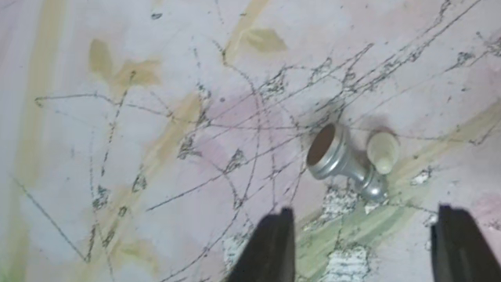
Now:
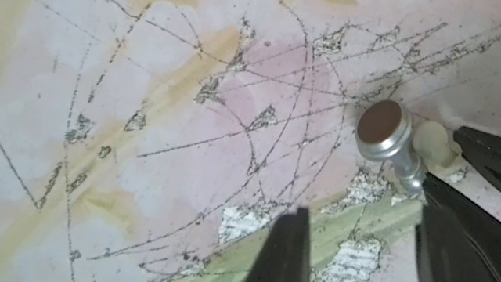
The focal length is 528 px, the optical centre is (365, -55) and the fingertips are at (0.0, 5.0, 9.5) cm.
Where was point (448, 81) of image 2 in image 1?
[388, 93]
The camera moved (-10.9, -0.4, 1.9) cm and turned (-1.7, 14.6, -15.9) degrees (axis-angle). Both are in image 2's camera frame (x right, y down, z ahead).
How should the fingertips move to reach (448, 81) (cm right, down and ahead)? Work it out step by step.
Match in image 1: (388, 93)
Lens distortion: small
Corrected for the turn = (388, 93) rotated by (1.7, -14.6, 15.9) degrees = (213, 62)
Parallax in x = 213 - 448 = -235 px
Pixels from centre = 213 - 365 = -152 px
Depth = (focal length * move right - pixels from centre * move ahead) / parallax = (528 * (-10.9) - (-152) * 1.9) / (-235) = (-5755.2 - (-288.8)) / (-235) = -5466.4 / (-235) = 23.3 cm
Right of the camera: about 3.6 cm
Down from the camera: about 5.6 cm
From the fingertips = (right, down, depth) - fingertips = (3.6, 5.6, 23.3) - (0.0, 5.0, 9.5) = (3.6, 0.6, 13.8) cm
Between the fingers? no
